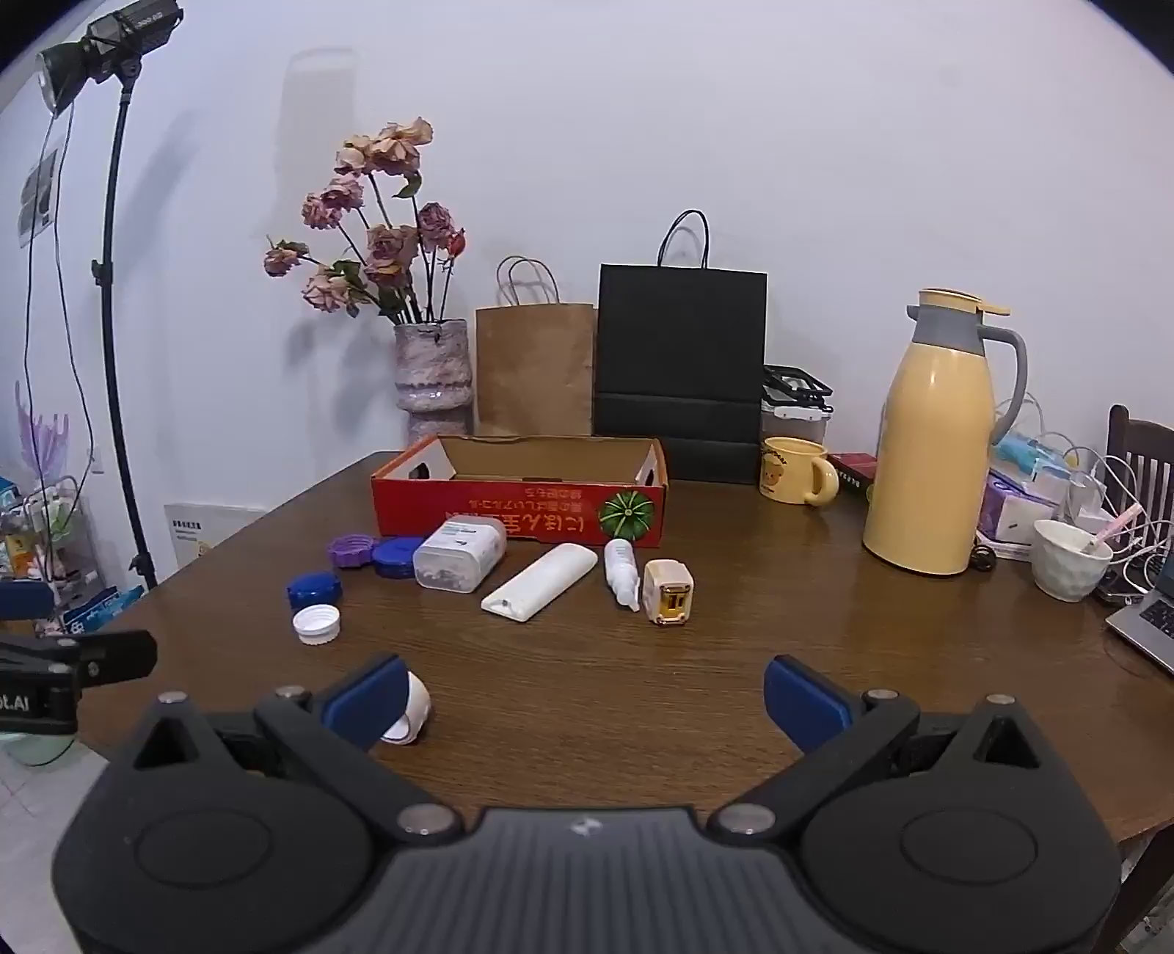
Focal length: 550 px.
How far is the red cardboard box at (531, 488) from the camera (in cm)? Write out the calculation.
Physical size ≈ 32.8 cm
Edges: (372, 485), (666, 492)
Size in the image = √((666 - 372)² + (492 - 485)²) = 294 px
Distance = focal length × physical size / size in the image = 550 × 32.8 / 294 = 61.4 cm
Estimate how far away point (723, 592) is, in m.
0.506
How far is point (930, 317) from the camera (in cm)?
48.0
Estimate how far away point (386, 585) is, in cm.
50.2
